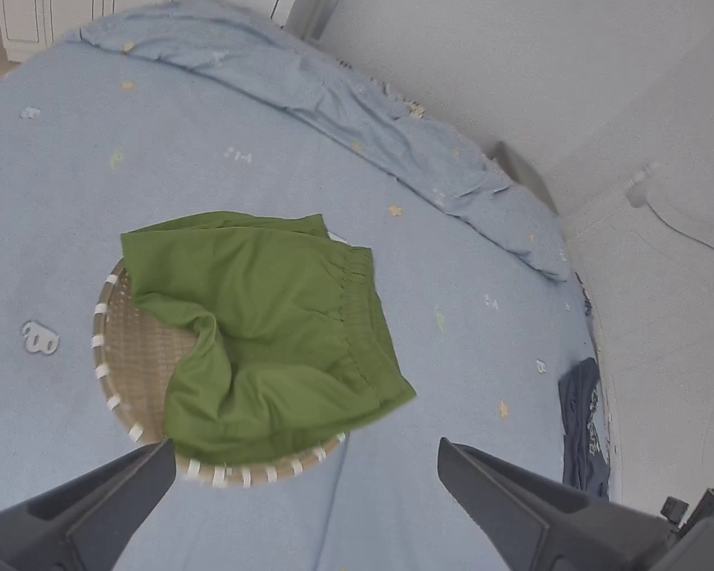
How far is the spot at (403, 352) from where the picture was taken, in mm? 448
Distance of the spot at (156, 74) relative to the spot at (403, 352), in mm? 755
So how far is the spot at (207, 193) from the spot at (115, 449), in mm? 361
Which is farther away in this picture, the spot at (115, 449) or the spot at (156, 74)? spot at (156, 74)
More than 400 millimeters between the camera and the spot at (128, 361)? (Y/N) N.
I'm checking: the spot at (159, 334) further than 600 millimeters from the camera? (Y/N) N.
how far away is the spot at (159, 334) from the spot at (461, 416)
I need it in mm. 469
